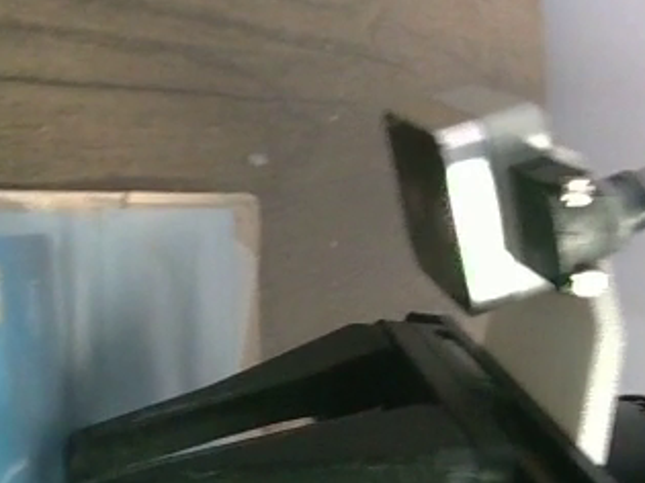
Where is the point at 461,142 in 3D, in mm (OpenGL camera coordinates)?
(27, 19, -153)

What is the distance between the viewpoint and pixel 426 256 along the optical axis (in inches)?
7.14

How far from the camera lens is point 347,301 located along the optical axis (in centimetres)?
32.3

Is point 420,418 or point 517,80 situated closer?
point 420,418

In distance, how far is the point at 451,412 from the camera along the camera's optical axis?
165 mm

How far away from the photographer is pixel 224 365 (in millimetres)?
233

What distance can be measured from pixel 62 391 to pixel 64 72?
0.07 metres

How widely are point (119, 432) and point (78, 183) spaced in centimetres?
6.0

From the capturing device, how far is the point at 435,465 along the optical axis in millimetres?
150

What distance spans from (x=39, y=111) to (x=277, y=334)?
0.391 ft

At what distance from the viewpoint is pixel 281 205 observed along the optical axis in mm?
278

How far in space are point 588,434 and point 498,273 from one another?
1.57 inches

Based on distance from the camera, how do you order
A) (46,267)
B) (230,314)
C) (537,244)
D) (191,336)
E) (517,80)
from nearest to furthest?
(537,244)
(46,267)
(191,336)
(230,314)
(517,80)

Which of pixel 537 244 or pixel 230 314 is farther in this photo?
pixel 230 314

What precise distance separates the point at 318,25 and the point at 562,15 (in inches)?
18.61

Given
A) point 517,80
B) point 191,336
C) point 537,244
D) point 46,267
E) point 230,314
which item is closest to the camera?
point 537,244

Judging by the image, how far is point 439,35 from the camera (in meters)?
0.43

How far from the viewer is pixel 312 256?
0.30 meters

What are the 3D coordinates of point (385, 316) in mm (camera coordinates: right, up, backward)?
(29, -33, -358)

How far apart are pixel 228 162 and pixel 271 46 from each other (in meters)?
0.05

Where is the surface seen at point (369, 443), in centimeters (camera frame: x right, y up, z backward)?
(0.9, -4.0, -15.7)

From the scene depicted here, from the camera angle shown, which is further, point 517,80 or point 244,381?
point 517,80

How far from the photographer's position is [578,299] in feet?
0.55
